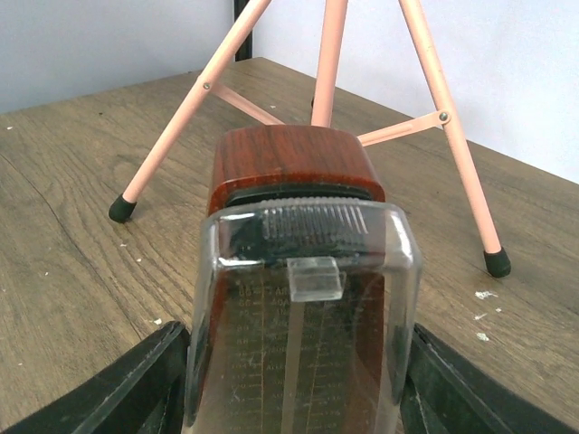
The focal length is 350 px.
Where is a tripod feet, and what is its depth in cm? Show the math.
Pixel: (497, 262)
Opposite edges: (486, 266), (509, 261)
Size in pixels = √((509 - 486)² + (266 - 261)²) = 24 px
Actual size ≈ 2.0 cm
Distance = focal length · actual size / size in pixels = 350 · 2.0 / 24 = 29.2 cm
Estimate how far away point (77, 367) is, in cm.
23.5
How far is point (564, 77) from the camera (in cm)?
43.1
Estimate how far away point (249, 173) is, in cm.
7.6
